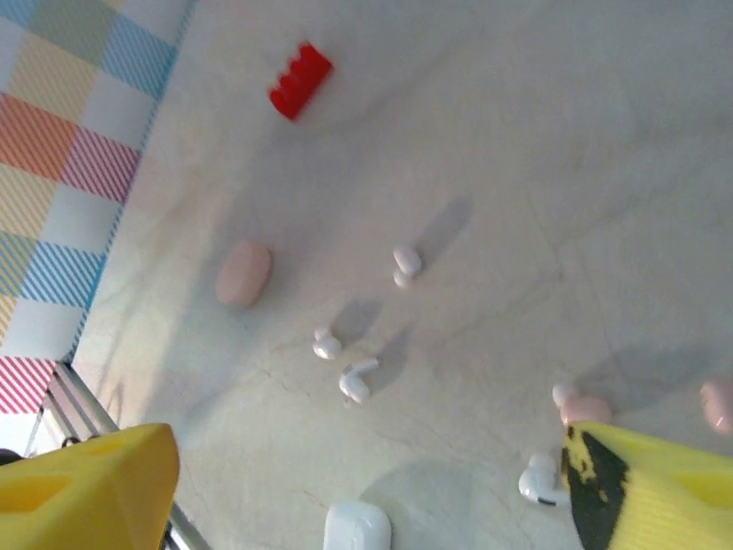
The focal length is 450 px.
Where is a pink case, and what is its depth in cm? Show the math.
Position in the image: (243, 273)
Endpoints: (229, 305), (260, 244)
Apparent span = sqrt((260 - 229)^2 + (305 - 244)^2) = 68 px
True span: about 5.8 cm
Distance = focal length * true span / apparent span = 450 * 5.8 / 68 = 38.4 cm
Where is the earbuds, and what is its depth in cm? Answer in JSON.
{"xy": [357, 378], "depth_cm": 30.0}
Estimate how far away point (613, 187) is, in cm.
22.9
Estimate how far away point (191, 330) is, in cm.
45.7
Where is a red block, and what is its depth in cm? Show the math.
Position in the image: (300, 80)
Endpoints: (278, 111), (320, 52)
Apparent span = sqrt((320 - 278)^2 + (111 - 52)^2) = 72 px
True span: about 6.3 cm
Distance = focal length * true span / apparent span = 450 * 6.3 / 72 = 39.4 cm
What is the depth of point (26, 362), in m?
0.660
